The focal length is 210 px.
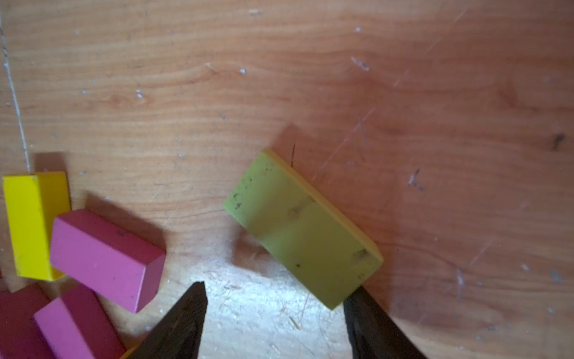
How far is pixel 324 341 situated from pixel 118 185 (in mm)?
135

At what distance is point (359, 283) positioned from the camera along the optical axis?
8.4 cm

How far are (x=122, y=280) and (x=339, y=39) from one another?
0.148m

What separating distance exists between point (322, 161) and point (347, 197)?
0.060 feet

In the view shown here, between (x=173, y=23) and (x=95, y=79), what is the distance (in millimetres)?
57

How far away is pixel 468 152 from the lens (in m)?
0.085

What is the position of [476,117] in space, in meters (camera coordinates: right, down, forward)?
(0.071, -0.022, 0.083)

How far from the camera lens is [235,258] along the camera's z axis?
11.0cm

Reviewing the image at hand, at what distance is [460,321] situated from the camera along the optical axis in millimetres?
94

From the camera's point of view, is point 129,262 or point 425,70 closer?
point 425,70

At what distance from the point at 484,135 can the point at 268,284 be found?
109mm

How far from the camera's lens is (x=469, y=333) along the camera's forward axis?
9.4 centimetres

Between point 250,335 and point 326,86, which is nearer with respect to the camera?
point 326,86

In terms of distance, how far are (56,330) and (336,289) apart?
0.535 feet

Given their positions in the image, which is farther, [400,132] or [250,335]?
[250,335]

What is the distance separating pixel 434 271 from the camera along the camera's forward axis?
0.093m

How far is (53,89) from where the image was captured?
0.119 metres

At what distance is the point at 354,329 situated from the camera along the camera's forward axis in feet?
0.296

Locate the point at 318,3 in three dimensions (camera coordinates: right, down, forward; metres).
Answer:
(0.013, -0.068, 0.088)

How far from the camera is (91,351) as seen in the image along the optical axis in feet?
0.388

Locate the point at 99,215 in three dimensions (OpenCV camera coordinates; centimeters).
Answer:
(-11.3, 2.0, 12.4)
